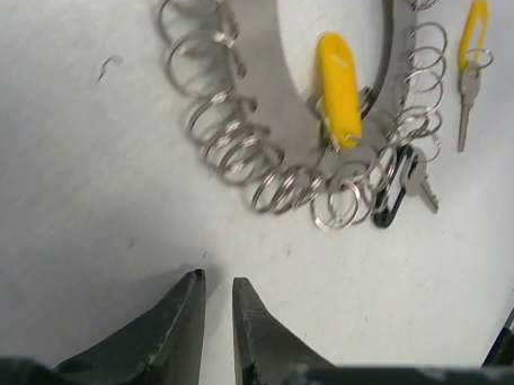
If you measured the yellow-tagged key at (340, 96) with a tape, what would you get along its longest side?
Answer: 4.9 cm.
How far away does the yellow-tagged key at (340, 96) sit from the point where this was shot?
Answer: 17.7 cm.
